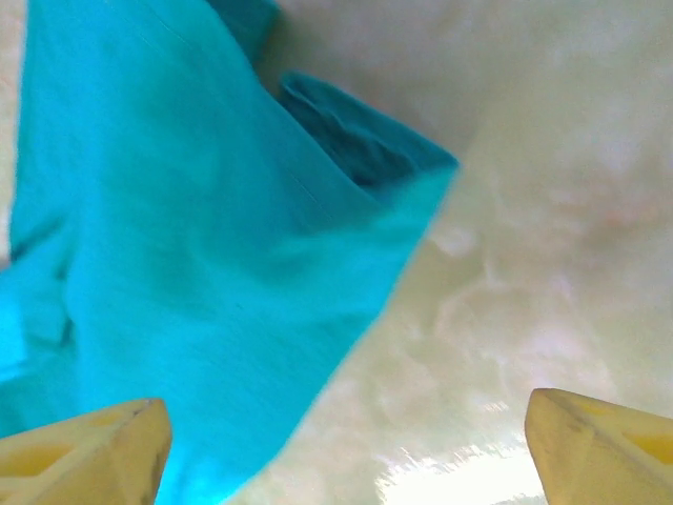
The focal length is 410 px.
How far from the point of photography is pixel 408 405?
15.0 cm

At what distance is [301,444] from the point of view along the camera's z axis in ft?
0.581

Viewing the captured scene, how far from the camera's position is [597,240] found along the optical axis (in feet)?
0.373

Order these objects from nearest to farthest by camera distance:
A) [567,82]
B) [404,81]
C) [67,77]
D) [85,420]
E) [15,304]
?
[85,420] → [567,82] → [404,81] → [67,77] → [15,304]

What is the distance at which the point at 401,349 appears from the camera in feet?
0.484

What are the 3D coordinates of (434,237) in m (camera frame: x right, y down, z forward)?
(0.032, -0.005, 0.136)

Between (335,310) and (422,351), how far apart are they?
3.5 cm

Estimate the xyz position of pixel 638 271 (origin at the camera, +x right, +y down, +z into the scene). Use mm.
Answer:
(81, 5, 110)

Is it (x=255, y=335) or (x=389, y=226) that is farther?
(x=255, y=335)

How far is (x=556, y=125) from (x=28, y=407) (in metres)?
0.333

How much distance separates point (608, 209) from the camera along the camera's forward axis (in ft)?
0.366

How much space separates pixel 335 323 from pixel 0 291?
23.6 cm

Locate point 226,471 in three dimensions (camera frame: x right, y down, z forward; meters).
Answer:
(-0.055, 0.106, 0.196)

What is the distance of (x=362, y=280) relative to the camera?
14.6 cm

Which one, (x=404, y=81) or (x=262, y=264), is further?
(x=262, y=264)

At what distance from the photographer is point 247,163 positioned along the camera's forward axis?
156 millimetres

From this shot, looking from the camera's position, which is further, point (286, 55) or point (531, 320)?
point (286, 55)

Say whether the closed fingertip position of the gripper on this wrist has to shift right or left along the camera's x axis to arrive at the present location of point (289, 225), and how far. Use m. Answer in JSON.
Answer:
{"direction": "left", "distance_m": 0.020}

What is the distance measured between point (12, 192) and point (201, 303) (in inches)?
7.18

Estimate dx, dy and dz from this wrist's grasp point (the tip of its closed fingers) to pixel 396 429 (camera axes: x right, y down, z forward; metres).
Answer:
(0.020, 0.030, 0.061)

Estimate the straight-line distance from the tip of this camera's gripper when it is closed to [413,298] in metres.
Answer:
0.059

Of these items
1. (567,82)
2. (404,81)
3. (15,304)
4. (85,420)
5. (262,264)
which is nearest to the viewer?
(85,420)

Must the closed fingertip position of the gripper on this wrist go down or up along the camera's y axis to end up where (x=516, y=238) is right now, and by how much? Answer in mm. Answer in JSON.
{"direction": "up", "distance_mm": 41}

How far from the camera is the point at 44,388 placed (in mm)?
258

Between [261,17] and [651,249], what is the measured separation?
0.149 meters

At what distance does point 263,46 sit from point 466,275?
11.3 cm

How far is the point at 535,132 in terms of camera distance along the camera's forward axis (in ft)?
0.383
